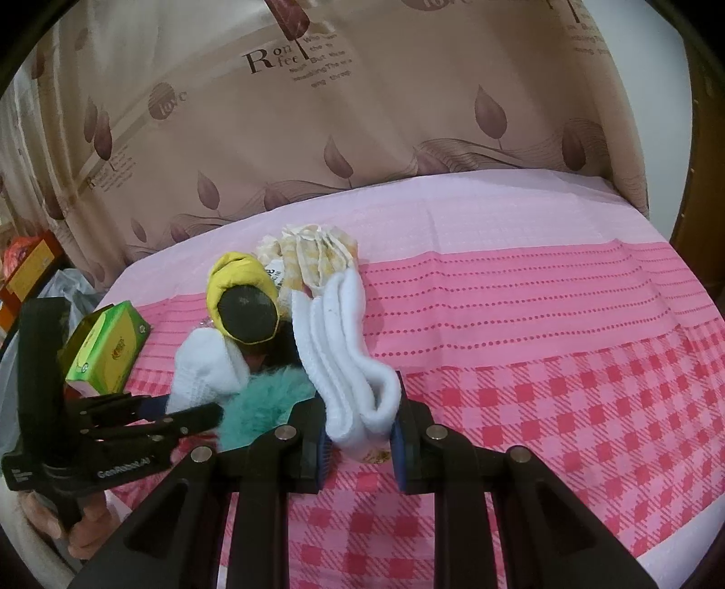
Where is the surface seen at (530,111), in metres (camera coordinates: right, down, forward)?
(0.266, -0.307, 0.297)

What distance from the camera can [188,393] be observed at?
0.165 metres

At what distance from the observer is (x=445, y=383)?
0.174 meters

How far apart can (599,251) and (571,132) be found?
26.6 cm

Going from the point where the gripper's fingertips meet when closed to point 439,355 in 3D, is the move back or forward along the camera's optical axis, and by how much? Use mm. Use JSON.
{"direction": "forward", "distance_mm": 61}

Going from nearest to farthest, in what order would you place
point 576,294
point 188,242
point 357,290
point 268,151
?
point 357,290
point 576,294
point 268,151
point 188,242

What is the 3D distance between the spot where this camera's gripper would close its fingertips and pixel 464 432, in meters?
0.074

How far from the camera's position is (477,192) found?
343 mm

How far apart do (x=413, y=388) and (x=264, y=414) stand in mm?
98

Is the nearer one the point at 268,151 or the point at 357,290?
the point at 357,290

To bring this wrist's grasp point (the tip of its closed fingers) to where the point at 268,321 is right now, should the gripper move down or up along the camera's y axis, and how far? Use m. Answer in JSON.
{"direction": "up", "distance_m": 0.026}

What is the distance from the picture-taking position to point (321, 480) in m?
0.067

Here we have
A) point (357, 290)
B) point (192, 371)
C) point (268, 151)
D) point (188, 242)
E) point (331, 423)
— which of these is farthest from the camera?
point (188, 242)

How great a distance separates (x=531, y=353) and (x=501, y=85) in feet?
1.282

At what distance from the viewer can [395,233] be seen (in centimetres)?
31.8

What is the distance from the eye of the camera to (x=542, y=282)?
21.3 cm

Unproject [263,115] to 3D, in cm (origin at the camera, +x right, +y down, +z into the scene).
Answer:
(-15.8, -31.0, 35.6)

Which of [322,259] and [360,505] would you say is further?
[322,259]

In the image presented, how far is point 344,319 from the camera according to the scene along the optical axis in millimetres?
113

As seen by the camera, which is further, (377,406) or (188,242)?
(188,242)

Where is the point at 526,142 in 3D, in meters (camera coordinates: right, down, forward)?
(0.270, -0.269, 0.338)

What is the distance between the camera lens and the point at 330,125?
0.358 m

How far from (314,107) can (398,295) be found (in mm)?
323

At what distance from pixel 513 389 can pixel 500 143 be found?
0.393 m

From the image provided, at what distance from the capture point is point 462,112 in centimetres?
32.9

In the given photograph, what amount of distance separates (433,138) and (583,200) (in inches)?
9.68

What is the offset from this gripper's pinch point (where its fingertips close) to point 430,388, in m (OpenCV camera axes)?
(0.044, 0.017, 0.046)
